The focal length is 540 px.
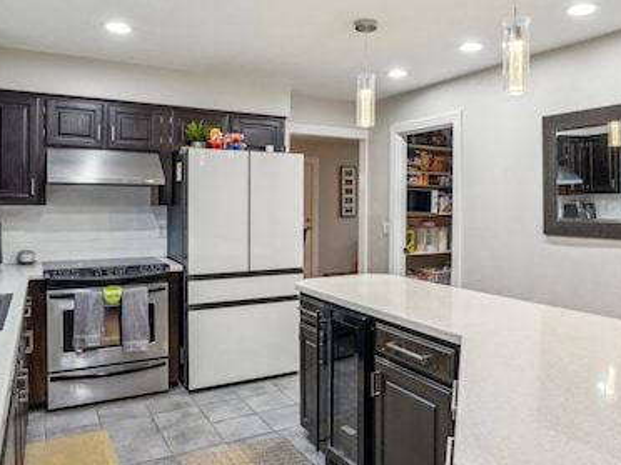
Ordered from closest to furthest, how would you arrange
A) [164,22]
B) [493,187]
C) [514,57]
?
[514,57]
[164,22]
[493,187]

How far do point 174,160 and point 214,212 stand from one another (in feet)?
2.05

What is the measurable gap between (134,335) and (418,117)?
3.03m

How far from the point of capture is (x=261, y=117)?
4758 millimetres

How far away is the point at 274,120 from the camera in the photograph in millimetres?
4818

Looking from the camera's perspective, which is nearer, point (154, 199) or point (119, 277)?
point (119, 277)

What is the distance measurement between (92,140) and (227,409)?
2.20 metres

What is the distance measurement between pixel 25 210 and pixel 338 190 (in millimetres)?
4538

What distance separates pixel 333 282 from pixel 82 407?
2.03 metres

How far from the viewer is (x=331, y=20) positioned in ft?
10.3

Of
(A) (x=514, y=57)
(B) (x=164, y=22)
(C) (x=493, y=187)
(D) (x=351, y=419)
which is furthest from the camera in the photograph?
(C) (x=493, y=187)

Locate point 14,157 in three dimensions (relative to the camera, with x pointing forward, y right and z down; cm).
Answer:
(392, -206, -53)

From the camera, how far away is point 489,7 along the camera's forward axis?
9.31 ft

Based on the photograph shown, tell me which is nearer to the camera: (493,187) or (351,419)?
(351,419)

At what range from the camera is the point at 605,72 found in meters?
3.26

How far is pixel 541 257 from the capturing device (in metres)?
3.69

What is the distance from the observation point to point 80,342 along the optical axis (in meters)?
3.75

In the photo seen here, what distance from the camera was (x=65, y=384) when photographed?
377cm

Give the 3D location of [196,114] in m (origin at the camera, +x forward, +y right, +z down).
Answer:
(4.51, -0.94, -0.99)

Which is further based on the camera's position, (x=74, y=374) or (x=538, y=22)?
(x=74, y=374)

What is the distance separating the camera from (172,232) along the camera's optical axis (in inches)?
175

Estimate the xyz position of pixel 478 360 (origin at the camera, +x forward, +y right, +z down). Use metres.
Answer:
(1.66, 0.52, 0.39)

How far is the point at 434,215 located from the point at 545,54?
228cm
